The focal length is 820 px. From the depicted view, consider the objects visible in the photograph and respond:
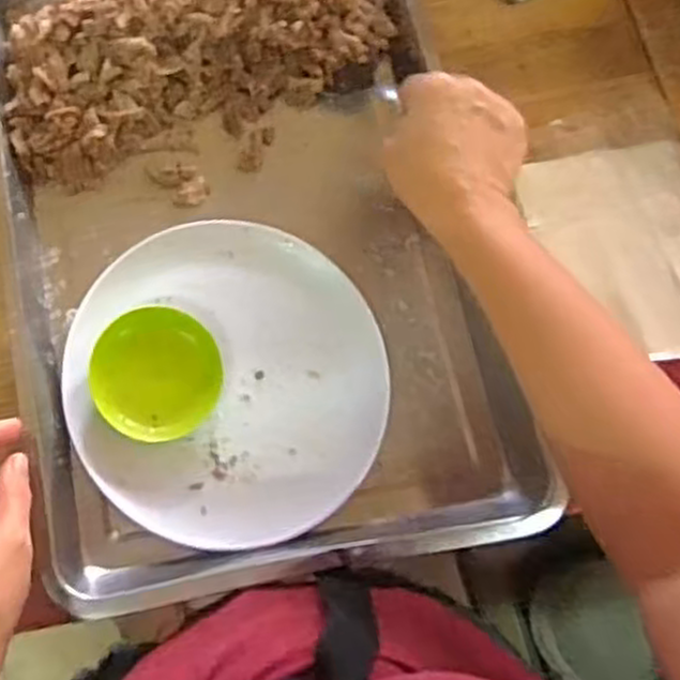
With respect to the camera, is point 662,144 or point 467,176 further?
point 662,144

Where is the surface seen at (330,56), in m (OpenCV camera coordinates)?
(-0.008, -0.214, 0.608)

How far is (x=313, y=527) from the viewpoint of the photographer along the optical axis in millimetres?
575

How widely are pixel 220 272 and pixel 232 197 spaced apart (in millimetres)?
60

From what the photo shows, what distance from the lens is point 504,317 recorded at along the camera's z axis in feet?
1.58

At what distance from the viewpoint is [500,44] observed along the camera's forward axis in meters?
0.67

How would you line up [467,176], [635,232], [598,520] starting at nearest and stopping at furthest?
[598,520] < [467,176] < [635,232]

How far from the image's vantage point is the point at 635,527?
1.438 ft

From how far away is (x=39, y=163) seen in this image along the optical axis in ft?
1.89

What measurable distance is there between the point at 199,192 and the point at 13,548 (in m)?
0.29

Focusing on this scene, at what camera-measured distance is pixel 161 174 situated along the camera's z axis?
60.0 cm

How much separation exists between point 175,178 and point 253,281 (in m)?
0.10

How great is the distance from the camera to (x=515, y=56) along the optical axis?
2.211 ft

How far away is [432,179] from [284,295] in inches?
5.78

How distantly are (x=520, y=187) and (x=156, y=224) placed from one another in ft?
0.90

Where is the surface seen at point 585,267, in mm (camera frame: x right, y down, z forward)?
(172, -57, 648)

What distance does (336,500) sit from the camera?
0.58 metres

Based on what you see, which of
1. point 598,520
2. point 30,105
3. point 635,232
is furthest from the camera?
point 635,232

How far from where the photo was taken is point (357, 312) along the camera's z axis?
59.8 cm

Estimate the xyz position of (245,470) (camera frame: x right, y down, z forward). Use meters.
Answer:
(-0.068, 0.088, 0.580)

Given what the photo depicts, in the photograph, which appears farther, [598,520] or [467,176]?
[467,176]

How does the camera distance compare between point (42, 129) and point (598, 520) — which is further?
point (42, 129)

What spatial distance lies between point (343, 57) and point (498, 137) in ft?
0.53
